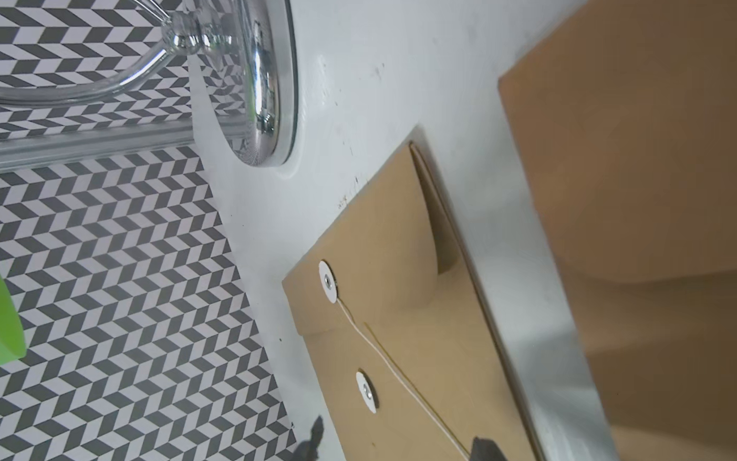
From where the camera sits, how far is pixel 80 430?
1.659 feet

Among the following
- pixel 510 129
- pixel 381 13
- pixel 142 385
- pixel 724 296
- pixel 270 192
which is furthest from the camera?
pixel 142 385

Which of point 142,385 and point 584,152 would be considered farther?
point 142,385

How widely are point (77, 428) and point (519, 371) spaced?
26.07 inches

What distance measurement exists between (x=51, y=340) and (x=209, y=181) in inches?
12.52

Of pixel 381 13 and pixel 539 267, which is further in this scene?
pixel 381 13

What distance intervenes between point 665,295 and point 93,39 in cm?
59.7

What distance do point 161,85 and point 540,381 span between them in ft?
2.10

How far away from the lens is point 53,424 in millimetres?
493

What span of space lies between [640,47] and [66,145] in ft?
2.44

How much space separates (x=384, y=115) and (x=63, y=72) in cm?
57.3

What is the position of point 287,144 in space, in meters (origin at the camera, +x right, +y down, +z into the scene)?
(-0.046, -0.045, 0.205)

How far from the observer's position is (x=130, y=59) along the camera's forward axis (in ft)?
1.66

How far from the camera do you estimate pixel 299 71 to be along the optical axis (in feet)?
0.55

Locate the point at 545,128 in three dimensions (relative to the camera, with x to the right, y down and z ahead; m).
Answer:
(0.036, -0.019, 0.072)

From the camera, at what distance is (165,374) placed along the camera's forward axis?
568mm

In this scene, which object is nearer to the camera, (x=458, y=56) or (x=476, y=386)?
(x=458, y=56)

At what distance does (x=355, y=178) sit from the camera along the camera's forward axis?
15.2cm

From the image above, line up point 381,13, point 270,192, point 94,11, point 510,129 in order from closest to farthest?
point 510,129 → point 381,13 → point 270,192 → point 94,11

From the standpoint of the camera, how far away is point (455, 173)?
0.328 feet

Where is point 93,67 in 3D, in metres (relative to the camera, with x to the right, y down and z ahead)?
(-0.376, -0.207, 0.495)

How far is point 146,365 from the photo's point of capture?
0.56 m

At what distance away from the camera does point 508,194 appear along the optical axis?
0.09 meters
